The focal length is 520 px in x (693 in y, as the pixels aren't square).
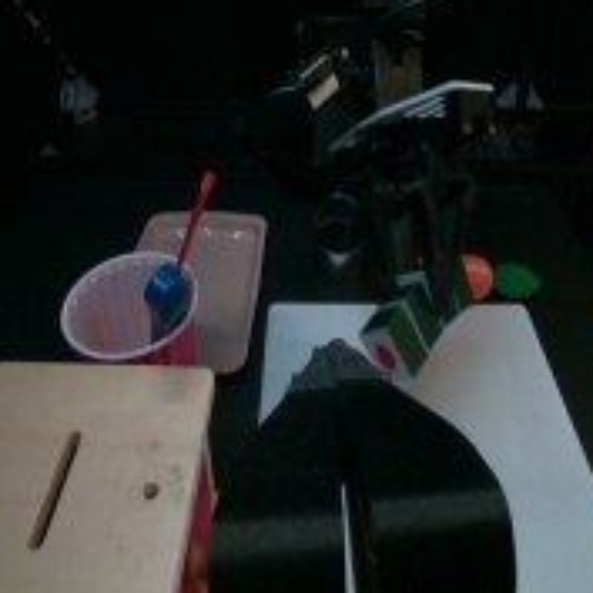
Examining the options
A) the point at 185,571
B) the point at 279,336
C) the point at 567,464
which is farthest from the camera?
the point at 279,336

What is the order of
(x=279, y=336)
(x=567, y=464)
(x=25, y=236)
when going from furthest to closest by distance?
1. (x=25, y=236)
2. (x=279, y=336)
3. (x=567, y=464)

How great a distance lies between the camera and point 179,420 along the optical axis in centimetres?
30.8

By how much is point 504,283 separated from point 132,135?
0.57m

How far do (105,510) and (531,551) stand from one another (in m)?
0.28

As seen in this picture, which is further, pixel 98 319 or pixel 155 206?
pixel 155 206

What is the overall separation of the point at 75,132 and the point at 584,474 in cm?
77.2

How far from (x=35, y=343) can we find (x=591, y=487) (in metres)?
0.50

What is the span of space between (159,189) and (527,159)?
0.53m

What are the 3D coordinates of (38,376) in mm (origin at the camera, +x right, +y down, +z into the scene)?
(-164, 38, 335)

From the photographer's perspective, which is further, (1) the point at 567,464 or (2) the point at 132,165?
(2) the point at 132,165

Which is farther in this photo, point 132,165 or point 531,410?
point 132,165

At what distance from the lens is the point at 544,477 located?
385 mm

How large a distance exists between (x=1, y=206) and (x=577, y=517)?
683 millimetres

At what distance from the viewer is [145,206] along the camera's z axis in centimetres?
66.6

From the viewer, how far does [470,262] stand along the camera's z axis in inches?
20.22

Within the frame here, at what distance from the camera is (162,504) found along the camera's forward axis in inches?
10.76

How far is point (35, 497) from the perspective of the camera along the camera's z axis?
0.917ft

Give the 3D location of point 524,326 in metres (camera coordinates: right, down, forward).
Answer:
(0.222, 0.022, 0.493)

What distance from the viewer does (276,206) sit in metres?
0.65

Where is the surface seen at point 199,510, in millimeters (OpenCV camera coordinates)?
(-60, 100, 323)

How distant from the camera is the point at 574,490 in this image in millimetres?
376

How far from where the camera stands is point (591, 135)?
0.82 meters
